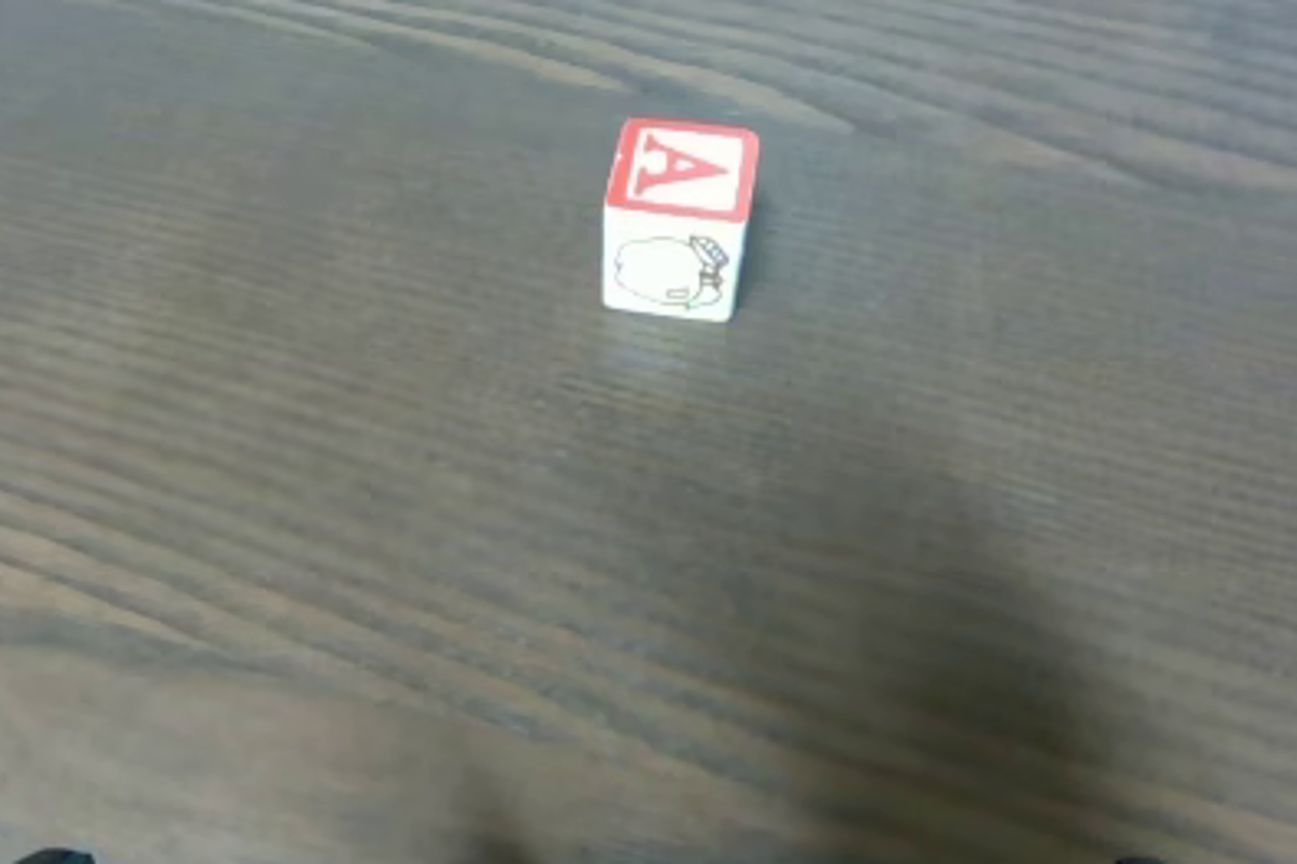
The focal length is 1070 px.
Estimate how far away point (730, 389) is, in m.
0.24
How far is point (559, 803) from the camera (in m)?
0.19
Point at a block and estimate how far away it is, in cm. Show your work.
Location: (681, 198)
Edge pixels: (663, 312), (690, 123)
Size in pixels = sqrt((690 - 663)**2 + (312 - 123)**2) = 191 px
Physical size ~ 4.1 cm
Distance = focal length * physical size / size in pixels = 1070 * 4.1 / 191 = 23.0 cm
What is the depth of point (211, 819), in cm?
18.9
